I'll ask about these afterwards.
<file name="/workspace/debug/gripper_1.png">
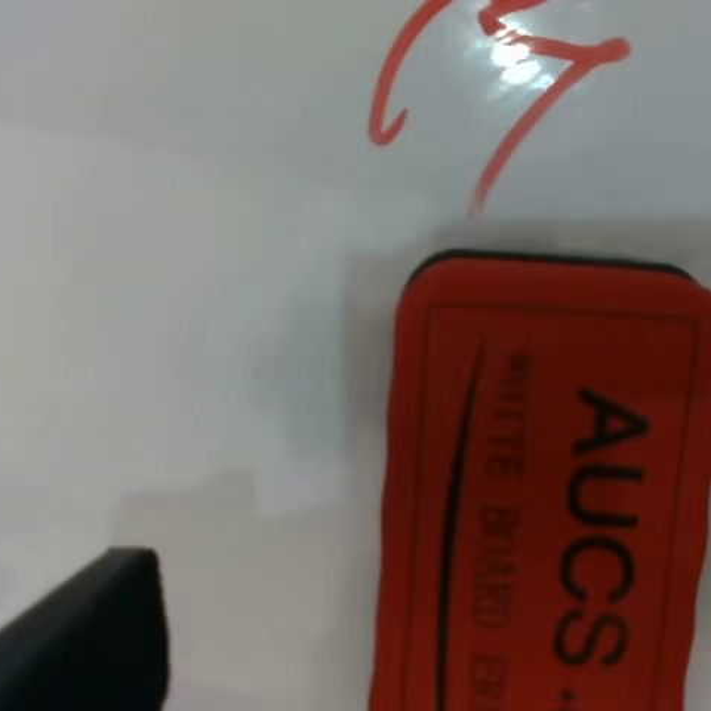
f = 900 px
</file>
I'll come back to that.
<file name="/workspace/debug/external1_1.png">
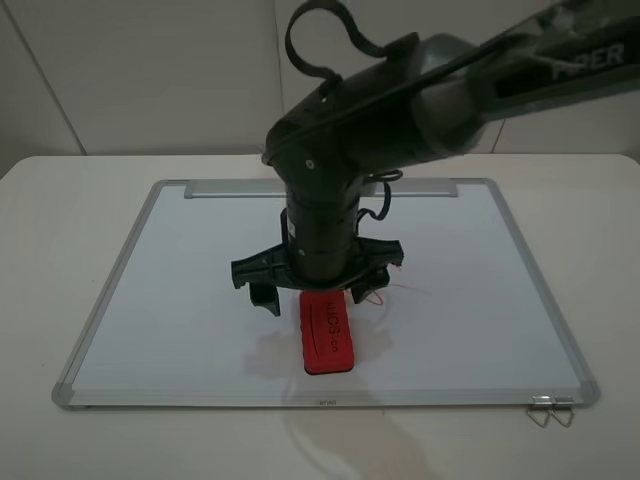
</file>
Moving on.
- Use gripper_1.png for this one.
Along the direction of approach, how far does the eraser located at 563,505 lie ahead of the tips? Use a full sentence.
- The eraser located at 563,505 lies ahead of the gripper tips, along the gripper axis, by 3.9 centimetres.
